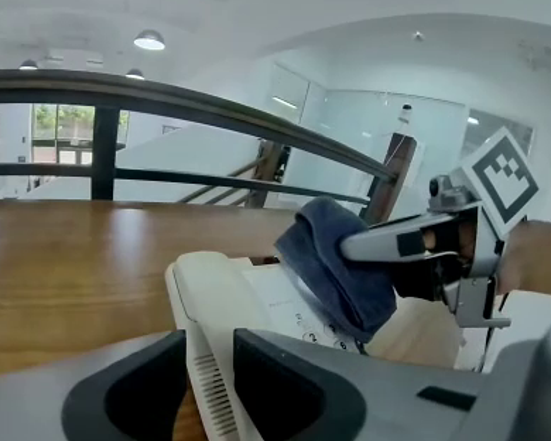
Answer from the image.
### Identify the one closer to the camera: the point at (344, 61) or the point at (257, 161). Tell me briefly.
The point at (257, 161) is nearer the lens.

### I need to know: is the point at (355, 120) nearer the camera than the point at (195, 137) is?
No

### I'm wondering how far the point at (376, 71) is from the point at (190, 314). Tell me briefly.
About 5.42 metres.

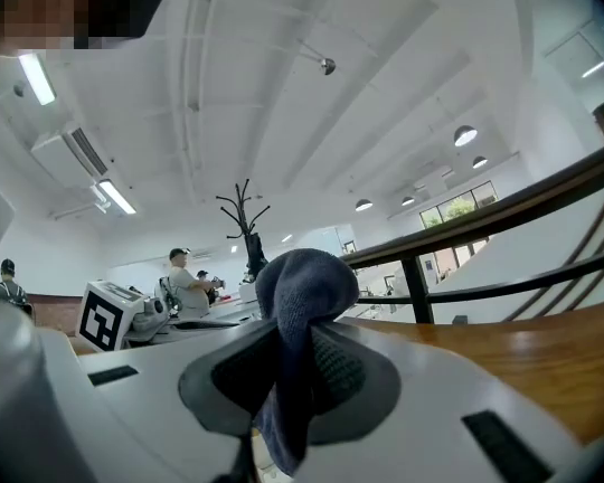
### Identify the one closer to the camera: the point at (277, 304) or the point at (142, 256). Tell me briefly.
The point at (277, 304) is nearer the lens.

### I need to know: is the point at (388, 141) nearer the camera than the point at (409, 174) is?
Yes

### I'm wondering how far the point at (409, 174) is from the point at (142, 256). Tell me briefly.
About 10.05 metres.

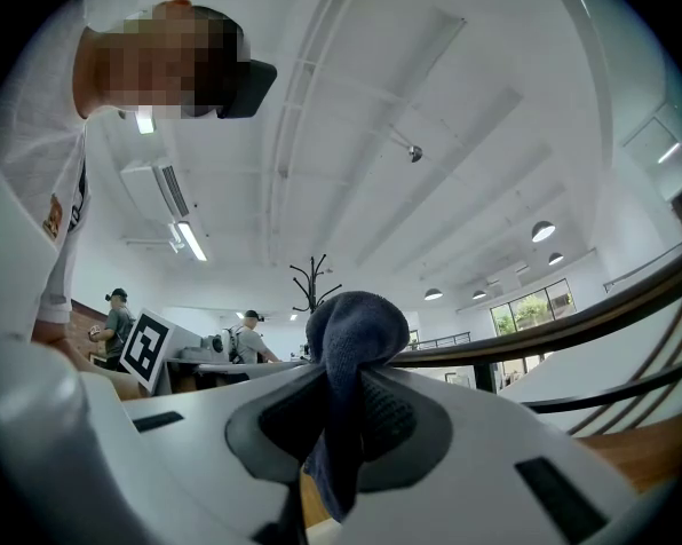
### Identify the one closer to the camera: the point at (198, 266) or the point at (460, 297). Tell me briefly.
The point at (198, 266) is nearer the lens.

### I need to know: is the point at (255, 171) nearer the camera than the point at (183, 302) is?
Yes

### I'm wondering how far the point at (275, 307) is from the point at (460, 297). Tell me briefly.
About 7.16 metres.

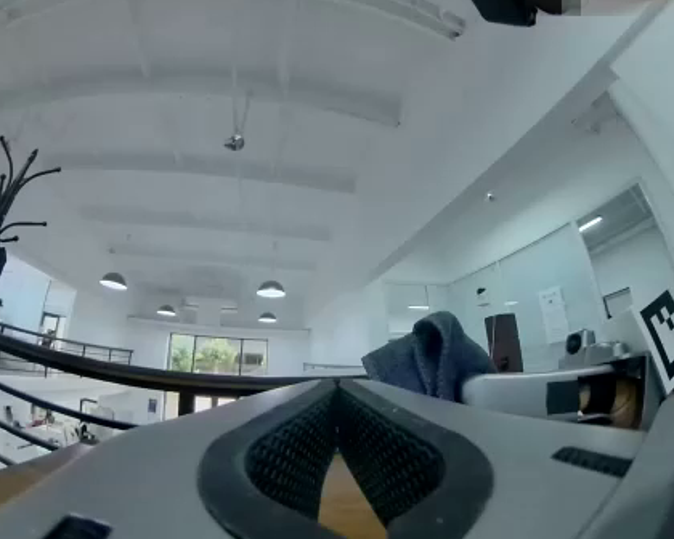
### Identify the one closer to the camera: the point at (448, 284) or the point at (373, 79). Tell me briefly.
The point at (373, 79) is nearer the lens.

### I need to know: is the point at (185, 270) nearer the camera than the point at (382, 328) is?
No

### I'm wondering how far the point at (276, 146) is from the point at (382, 328). Tell me briefly.
About 3.98 metres.

